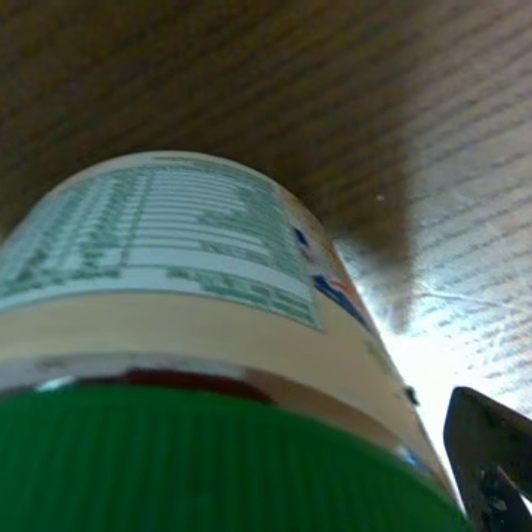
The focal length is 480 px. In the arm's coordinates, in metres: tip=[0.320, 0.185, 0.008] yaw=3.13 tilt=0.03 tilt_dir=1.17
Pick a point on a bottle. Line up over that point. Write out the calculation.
Bottle: at (149, 386)
Going straight down, the gripper lands at: (210, 371)
Gap right in the picture ≈ -0.004 m
Gap up in the picture ≈ 0.047 m (as if seen from straight overhead; perspective puts the point's pixel below the landing spot)
Picture right, in the arm's axes = (cos(yaw), sin(yaw)) = (cos(3.13), sin(3.13)) = (-1.000, 0.012)
Picture up, in the arm's axes = (-sin(yaw), cos(yaw)) = (-0.012, -1.000)
Move = gap right × picture right + gap up × picture up = -0.004 × (-1.000, 0.012) + 0.047 × (-0.012, -1.000) = (0.003, -0.047) m
Goal = tip + move = (0.320, 0.185) + (0.003, -0.047) = (0.323, 0.138) m
Length of the move = √(0.003² + (-0.047)²) = 0.047 m
Lined up before moving (within 0.02 m)? 0.047 ≥ 0.02, so no
